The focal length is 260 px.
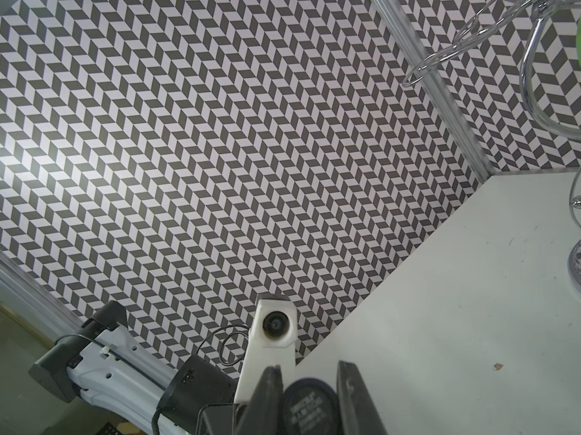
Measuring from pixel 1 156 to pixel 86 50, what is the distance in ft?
0.829

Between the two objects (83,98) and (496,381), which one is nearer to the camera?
(496,381)

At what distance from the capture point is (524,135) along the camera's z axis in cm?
52.9

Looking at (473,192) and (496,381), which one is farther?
(473,192)

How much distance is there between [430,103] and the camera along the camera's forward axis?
0.655 meters

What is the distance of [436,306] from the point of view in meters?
0.455

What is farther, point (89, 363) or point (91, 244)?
point (91, 244)

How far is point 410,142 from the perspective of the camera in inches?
25.94

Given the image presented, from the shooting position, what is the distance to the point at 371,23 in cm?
60.5

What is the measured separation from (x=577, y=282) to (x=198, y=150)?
0.655 m

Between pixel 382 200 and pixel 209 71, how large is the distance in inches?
19.20

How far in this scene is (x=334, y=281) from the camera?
666 millimetres

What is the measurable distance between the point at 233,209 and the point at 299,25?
407 mm

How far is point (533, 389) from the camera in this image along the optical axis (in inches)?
10.89

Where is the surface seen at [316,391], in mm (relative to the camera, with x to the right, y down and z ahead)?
(7, 46, 71)

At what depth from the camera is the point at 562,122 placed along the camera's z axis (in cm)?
45.5

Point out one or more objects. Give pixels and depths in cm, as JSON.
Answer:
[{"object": "black lipstick", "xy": [308, 415], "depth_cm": 6.8}]

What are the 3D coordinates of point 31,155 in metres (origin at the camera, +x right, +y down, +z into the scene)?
(-0.508, -0.113, 0.524)
